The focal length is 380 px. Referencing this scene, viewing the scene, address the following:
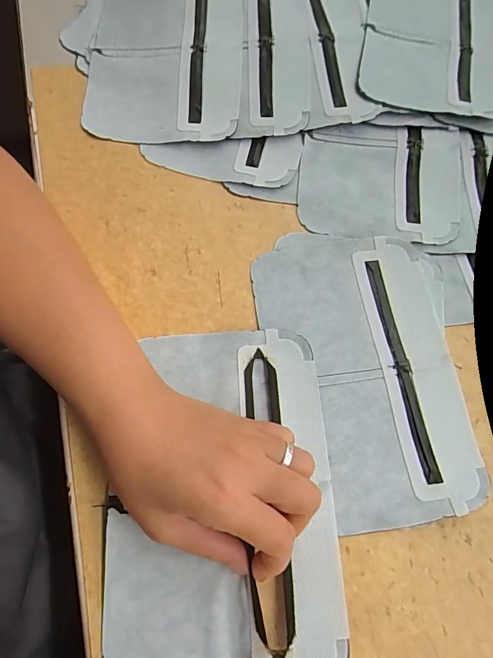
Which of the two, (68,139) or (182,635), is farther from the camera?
(68,139)

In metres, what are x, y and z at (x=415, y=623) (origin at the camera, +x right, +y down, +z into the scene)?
(0.095, 0.166, 0.216)

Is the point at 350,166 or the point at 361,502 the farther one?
the point at 350,166

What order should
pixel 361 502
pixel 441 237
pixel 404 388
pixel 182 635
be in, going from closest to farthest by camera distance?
1. pixel 182 635
2. pixel 361 502
3. pixel 404 388
4. pixel 441 237

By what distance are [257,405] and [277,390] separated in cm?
1.7

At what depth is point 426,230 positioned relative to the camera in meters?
0.298

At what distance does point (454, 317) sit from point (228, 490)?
0.210 metres

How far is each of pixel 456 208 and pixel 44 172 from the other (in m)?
0.327

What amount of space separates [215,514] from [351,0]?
43.8 centimetres

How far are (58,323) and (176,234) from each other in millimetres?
116

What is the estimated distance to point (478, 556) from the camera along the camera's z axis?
23.0 centimetres

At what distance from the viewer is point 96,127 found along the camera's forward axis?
1.022 feet

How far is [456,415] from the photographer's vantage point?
25.8 cm

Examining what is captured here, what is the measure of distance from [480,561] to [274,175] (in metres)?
0.298

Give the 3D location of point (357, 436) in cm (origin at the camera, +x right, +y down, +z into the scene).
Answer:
(7.2, 7.0, 24.8)

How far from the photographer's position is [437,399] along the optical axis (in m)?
0.259

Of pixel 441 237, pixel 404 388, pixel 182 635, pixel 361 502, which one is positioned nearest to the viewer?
pixel 182 635

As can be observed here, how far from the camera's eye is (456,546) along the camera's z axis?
23.1cm

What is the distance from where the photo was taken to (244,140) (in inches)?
12.45

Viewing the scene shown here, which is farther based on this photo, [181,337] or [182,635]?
[181,337]

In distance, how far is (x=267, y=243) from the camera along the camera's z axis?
0.293 m

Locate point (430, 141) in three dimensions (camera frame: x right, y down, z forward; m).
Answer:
(0.152, -0.155, 0.316)

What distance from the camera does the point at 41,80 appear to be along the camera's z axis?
0.323 m
